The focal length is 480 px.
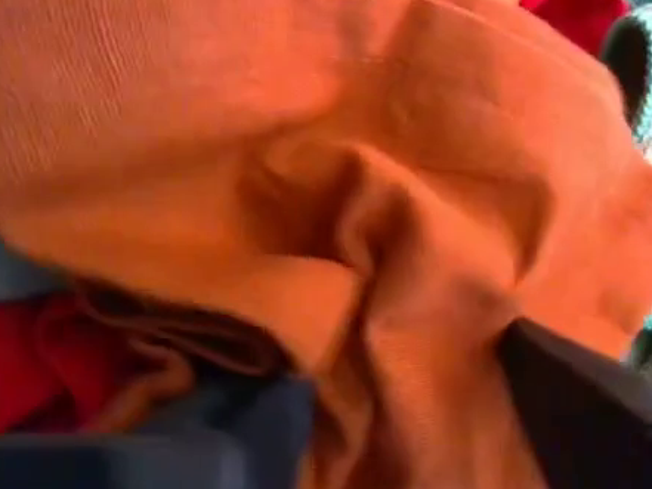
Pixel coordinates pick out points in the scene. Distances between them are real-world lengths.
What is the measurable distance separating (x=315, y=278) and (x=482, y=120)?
44 mm

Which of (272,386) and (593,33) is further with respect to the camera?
(593,33)

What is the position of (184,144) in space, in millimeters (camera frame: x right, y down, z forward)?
(-25, -18, 87)

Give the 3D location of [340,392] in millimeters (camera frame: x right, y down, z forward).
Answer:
(3, 29, 95)

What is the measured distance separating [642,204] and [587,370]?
0.165ft

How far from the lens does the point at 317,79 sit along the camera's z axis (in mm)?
92

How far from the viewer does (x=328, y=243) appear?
0.307 ft

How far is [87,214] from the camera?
3.43 inches

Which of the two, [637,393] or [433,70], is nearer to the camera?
[637,393]

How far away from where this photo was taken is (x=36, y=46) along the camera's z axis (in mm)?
80

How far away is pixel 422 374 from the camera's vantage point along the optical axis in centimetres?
9.7

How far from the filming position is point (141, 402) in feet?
0.295

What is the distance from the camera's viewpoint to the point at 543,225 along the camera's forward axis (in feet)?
0.308

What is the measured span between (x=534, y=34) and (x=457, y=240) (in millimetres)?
44

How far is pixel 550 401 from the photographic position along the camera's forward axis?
81 mm

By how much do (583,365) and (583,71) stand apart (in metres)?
0.059

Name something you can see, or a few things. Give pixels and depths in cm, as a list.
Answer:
- orange towel [374, 206]: 9.0 cm
